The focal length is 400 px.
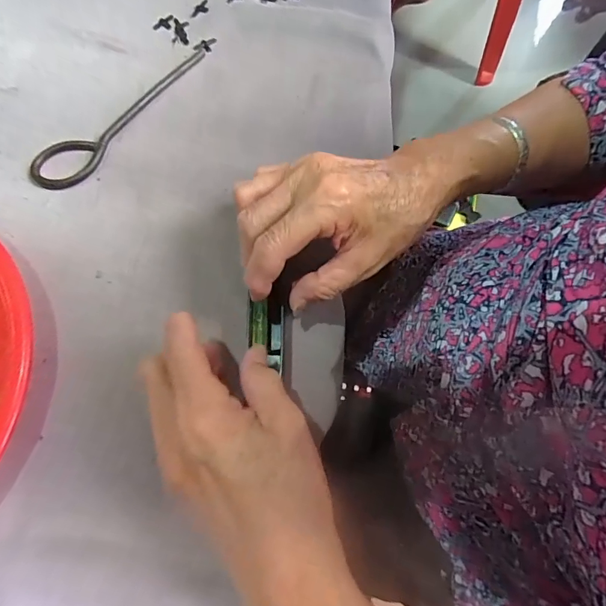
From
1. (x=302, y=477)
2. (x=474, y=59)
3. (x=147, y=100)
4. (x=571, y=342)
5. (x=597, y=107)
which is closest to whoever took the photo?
(x=302, y=477)

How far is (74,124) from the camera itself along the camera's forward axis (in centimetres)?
33.2

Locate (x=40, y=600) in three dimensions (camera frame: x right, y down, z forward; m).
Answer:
(-0.156, 0.177, 0.237)

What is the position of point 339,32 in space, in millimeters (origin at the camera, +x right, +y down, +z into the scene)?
(32, -241, 356)

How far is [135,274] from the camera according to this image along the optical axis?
296 millimetres

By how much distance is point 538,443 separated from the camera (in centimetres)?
21.7

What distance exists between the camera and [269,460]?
0.569 ft

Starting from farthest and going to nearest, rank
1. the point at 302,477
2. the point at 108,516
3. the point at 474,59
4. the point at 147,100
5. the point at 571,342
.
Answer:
the point at 474,59 > the point at 147,100 > the point at 108,516 > the point at 571,342 > the point at 302,477

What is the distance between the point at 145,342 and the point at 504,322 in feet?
0.797

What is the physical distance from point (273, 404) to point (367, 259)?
0.097 meters

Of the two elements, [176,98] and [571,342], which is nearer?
[571,342]

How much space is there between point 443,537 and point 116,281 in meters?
0.293

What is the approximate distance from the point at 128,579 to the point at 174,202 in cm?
25.2

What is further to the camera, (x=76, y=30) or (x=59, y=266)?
(x=76, y=30)

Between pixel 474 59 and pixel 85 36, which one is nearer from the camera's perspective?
pixel 85 36

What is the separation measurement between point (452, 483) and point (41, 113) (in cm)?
42.7

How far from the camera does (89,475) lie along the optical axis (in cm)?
25.2

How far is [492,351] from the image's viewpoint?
0.262 m

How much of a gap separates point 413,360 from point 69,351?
25.0 centimetres

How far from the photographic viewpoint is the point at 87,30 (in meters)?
0.361

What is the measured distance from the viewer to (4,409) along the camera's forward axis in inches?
10.36

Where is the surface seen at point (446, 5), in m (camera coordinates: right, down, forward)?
(0.377, -0.780, 1.045)

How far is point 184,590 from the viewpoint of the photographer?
0.239 metres
